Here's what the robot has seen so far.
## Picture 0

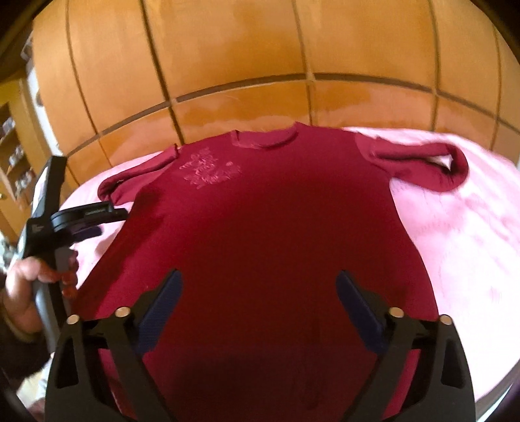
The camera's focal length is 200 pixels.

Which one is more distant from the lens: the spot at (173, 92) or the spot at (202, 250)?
the spot at (173, 92)
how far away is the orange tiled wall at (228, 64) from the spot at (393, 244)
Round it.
0.49 m
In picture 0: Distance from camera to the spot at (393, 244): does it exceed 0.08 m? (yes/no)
yes
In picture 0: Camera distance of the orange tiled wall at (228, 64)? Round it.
0.37 m
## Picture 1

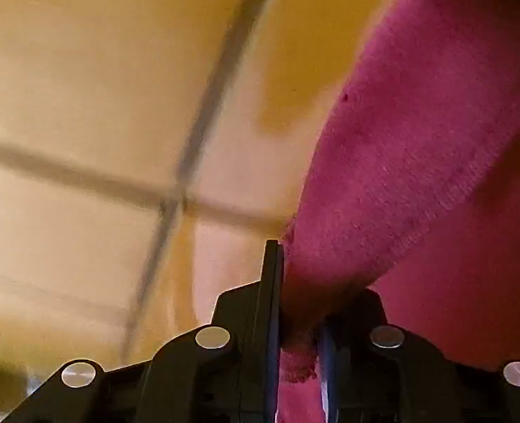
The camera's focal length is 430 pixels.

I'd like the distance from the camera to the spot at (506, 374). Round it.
0.06 m
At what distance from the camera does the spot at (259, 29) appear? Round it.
0.29 m
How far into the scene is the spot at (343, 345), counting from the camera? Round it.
0.08 m
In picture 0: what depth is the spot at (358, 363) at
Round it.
0.10 m
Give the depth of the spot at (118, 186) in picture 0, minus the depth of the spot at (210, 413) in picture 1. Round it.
0.31 m
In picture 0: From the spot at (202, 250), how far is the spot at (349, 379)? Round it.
0.19 m
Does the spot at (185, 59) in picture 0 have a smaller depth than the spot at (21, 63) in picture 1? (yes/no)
no
